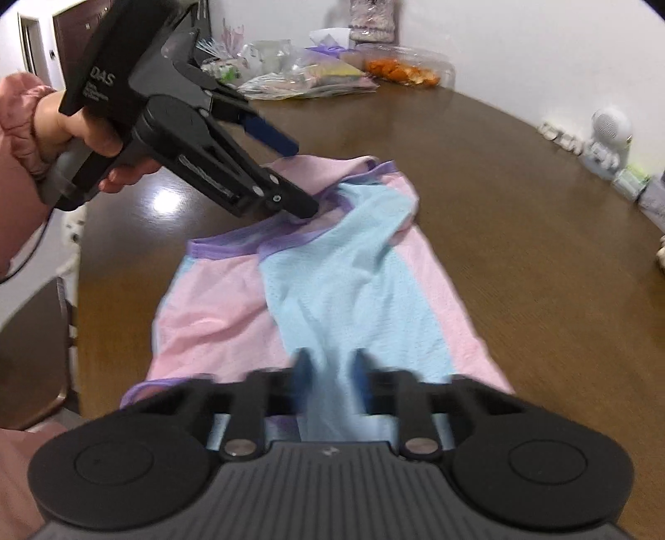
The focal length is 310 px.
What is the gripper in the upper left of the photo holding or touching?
It is gripping a pink and light blue cloth item with purple trim.
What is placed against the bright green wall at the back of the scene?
The wall at the back of the scene is white, not bright green.
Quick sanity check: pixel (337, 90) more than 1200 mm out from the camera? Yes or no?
No
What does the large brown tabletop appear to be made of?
Polished wood
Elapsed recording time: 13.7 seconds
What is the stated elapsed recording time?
The stated elapsed recording time is 13.7 seconds.
